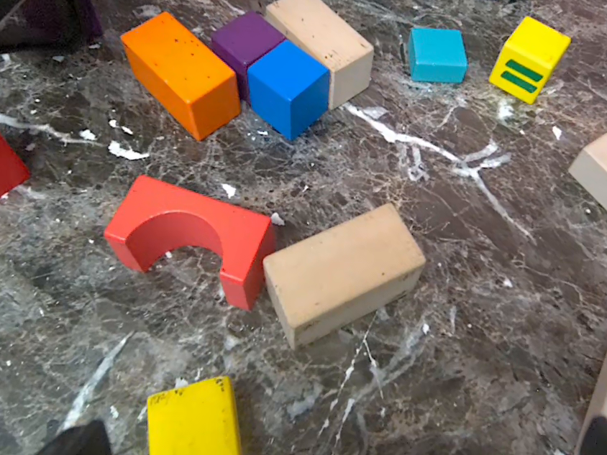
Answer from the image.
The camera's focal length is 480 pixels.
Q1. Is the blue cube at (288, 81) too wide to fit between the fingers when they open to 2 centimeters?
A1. yes

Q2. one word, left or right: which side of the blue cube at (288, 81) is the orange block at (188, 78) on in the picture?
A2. left

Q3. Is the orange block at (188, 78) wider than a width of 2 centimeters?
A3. yes

